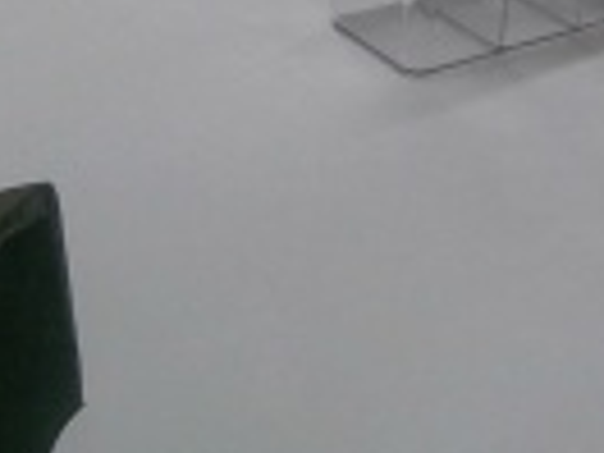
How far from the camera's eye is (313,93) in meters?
0.349

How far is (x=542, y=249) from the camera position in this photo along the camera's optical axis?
276mm

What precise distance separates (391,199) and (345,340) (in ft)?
0.204

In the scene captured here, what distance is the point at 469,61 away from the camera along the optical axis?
1.203 ft

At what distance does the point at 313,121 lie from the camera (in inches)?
13.12

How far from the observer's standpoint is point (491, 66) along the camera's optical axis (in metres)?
0.365

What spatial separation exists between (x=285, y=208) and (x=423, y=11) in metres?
0.098

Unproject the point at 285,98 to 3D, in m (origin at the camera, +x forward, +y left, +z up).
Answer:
(0.344, 0.005, 0.045)

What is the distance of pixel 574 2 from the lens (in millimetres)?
379

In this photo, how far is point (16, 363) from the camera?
8.3cm

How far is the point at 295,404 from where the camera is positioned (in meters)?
0.231

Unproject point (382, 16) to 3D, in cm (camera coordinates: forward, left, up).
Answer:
(35.9, -3.0, 7.7)

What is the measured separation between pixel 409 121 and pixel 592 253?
86mm

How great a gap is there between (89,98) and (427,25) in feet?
0.389

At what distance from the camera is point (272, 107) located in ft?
1.118

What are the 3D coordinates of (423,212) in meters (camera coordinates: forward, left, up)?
(0.290, -0.036, 0.004)
